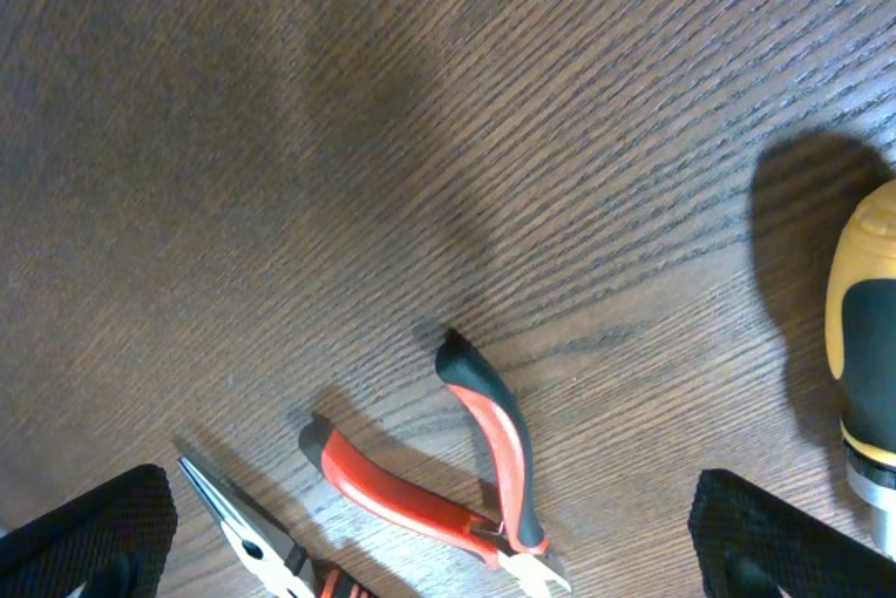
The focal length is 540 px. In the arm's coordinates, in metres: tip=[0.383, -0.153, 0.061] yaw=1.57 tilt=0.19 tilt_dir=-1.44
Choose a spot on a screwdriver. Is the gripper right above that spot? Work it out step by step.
Screwdriver: pixel (895, 339)
Spot straight below the gripper: (478, 314)
Gap right in the picture ≈ 0.089 m
Gap up in the picture ≈ 0.017 m, after correcting for the viewing angle (in raw pixels, the point is below the landing spot)
Picture right, in the arm's axes = (cos(yaw), sin(yaw)) = (cos(1.57), sin(1.57)) = (0.001, 1.000)
Picture up, in the arm's axes = (-sin(yaw), cos(yaw)) = (-1.000, 0.001)
Move = gap right × picture right + gap up × picture up = 0.089 × (0.001, 1.000) + 0.017 × (-1.000, 0.001) = (-0.017, 0.089) m
New position = tip + move = (0.383, -0.153) + (-0.017, 0.089) = (0.366, -0.064) m
Length of the move = √((-0.017)² + 0.089²) = 0.091 m
Lined up (within 0.02 m)? 0.091 ≥ 0.02, so no
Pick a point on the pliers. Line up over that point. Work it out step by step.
Pliers: pixel (508, 545)
Spot straight below the gripper: (478, 314)
Gap right in the picture ≈ 0.014 m
Gap up in the picture ≈ -0.083 m
Picture right, in the arm's axes = (cos(yaw), sin(yaw)) = (cos(1.57), sin(1.57)) = (0.001, 1.000)
Picture up, in the arm's axes = (-sin(yaw), cos(yaw)) = (-1.000, 0.001)
Move = gap right × picture right + gap up × picture up = 0.014 × (0.001, 1.000) + (-0.083) × (-1.000, 0.001) = (0.083, 0.014) m
New position = tip + move = (0.383, -0.153) + (0.083, 0.014) = (0.466, -0.139) m
Length of the move = √(0.083² + 0.014²) = 0.084 m
Lined up before moving (within 0.02 m)? 0.084 ≥ 0.02, so no
